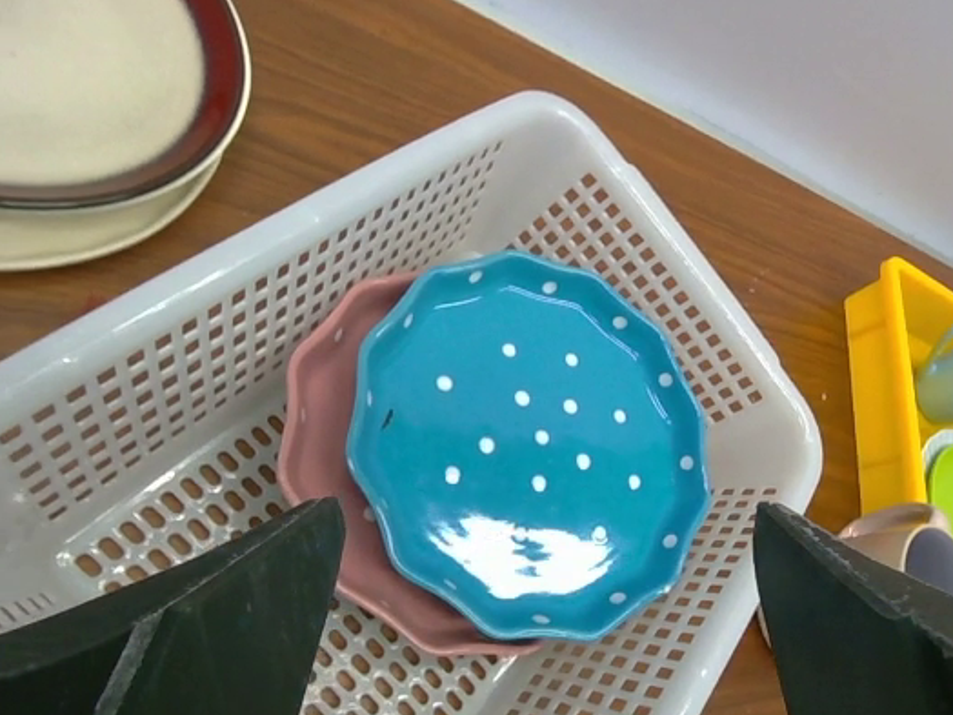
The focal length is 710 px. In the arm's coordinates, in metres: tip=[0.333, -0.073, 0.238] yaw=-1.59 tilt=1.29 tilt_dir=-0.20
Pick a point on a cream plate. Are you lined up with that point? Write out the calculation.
Cream plate: at (82, 70)
Spot straight below the gripper: (300, 614)
Error right in the picture ~ -0.136 m
Error up in the picture ~ 0.231 m
Picture right, in the arm's axes = (cos(yaw), sin(yaw)) = (cos(-1.59), sin(-1.59)) = (-0.019, -1.000)
Picture up, in the arm's axes = (-sin(yaw), cos(yaw)) = (1.000, -0.019)
Move = error right * picture right + error up * picture up = -0.136 * (-0.019, -1.000) + 0.231 * (1.000, -0.019) = (0.234, 0.132) m
Target = tip + move = (0.333, -0.073) + (0.234, 0.132) = (0.567, 0.059) m
Length of the move = sqrt(0.234**2 + 0.132**2) = 0.269 m
Lined up (within 0.02 m)? 0.269 >= 0.02, so no
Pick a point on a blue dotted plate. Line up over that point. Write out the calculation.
Blue dotted plate: at (528, 443)
Spot straight below the gripper: (300, 614)
Error right in the picture ~ 0.088 m
Error up in the picture ~ 0.085 m
Picture right, in the arm's axes = (cos(yaw), sin(yaw)) = (cos(-1.59), sin(-1.59)) = (-0.019, -1.000)
Picture up, in the arm's axes = (-sin(yaw), cos(yaw)) = (1.000, -0.019)
Move = error right * picture right + error up * picture up = 0.088 * (-0.019, -1.000) + 0.085 * (1.000, -0.019) = (0.083, -0.090) m
Target = tip + move = (0.333, -0.073) + (0.083, -0.090) = (0.416, -0.163) m
Length of the move = sqrt(0.083**2 + (-0.090)**2) = 0.122 m
Lined up to begin with (within 0.02 m)? 0.122 >= 0.02, so no
